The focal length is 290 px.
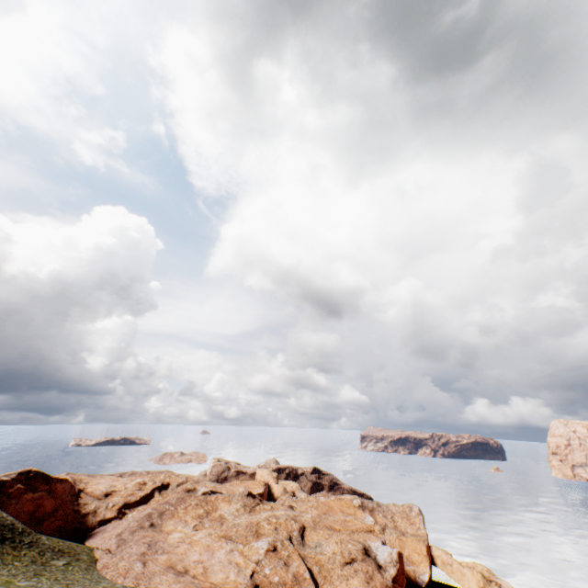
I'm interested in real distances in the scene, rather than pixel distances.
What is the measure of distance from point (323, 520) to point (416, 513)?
28.7 m

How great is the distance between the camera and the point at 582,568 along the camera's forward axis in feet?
190

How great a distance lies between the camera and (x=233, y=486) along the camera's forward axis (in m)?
73.7

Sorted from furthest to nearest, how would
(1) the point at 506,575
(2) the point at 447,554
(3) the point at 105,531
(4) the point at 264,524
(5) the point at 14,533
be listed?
(1) the point at 506,575 > (2) the point at 447,554 > (3) the point at 105,531 > (4) the point at 264,524 > (5) the point at 14,533

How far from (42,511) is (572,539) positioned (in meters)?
112

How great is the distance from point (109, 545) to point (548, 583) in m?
72.0

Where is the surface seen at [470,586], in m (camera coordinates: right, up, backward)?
(27.13, -44.88, -45.09)

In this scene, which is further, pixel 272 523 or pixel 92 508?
pixel 92 508

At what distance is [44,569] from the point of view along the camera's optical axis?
2552 cm

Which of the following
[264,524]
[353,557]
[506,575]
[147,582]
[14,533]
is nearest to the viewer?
[147,582]

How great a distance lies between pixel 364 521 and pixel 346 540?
43.9 feet

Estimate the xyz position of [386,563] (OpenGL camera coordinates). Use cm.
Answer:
(1047, -3058, -3334)

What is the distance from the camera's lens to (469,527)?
7656 centimetres

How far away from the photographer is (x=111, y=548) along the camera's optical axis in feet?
109

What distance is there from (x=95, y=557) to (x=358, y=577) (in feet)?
94.8

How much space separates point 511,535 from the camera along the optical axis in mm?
72875

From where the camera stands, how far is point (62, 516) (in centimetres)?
4272

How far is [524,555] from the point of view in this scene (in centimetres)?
6244

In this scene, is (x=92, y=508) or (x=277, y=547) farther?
(x=92, y=508)

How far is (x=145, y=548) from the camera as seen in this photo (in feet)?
107

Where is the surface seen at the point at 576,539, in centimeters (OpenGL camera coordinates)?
(6901, -6003, -7181)

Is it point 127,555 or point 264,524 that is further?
point 264,524

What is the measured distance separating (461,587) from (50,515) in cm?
6595
